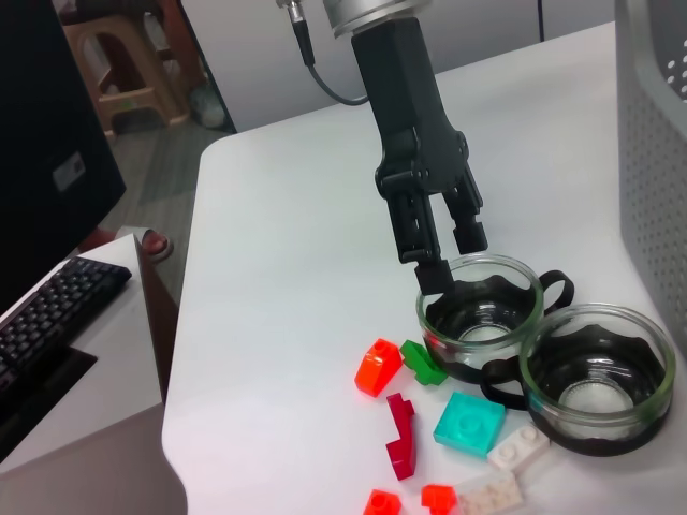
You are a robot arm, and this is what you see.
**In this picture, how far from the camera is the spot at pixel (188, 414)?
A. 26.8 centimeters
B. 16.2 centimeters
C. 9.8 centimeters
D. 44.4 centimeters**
D. 44.4 centimeters

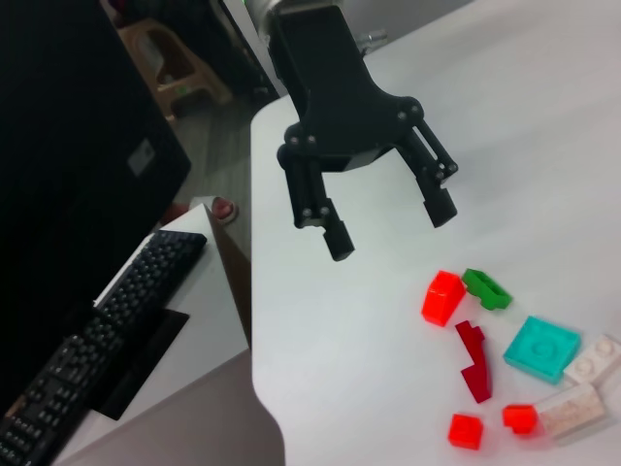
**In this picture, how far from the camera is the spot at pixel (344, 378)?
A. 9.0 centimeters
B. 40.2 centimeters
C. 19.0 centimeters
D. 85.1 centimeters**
B. 40.2 centimeters

